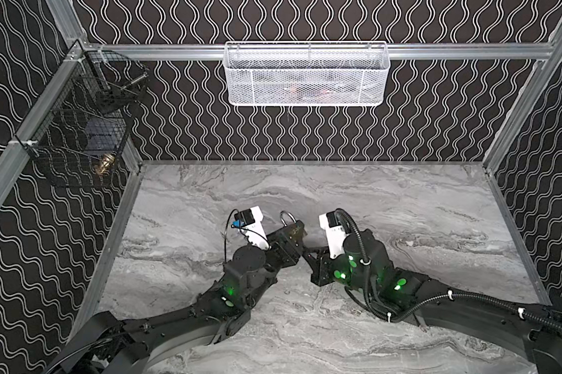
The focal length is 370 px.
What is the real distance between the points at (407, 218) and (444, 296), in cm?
55.6
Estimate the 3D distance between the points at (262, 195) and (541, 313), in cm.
80.2
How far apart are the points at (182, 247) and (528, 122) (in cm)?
104.9
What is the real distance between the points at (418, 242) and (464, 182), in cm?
29.8
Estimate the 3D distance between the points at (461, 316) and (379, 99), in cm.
58.5
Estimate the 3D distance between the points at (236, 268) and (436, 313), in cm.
32.4
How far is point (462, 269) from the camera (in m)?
0.995
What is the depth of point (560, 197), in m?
0.933
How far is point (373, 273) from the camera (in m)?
0.630
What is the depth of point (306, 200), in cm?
113.9
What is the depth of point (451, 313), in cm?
54.2
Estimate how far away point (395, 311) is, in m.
0.605
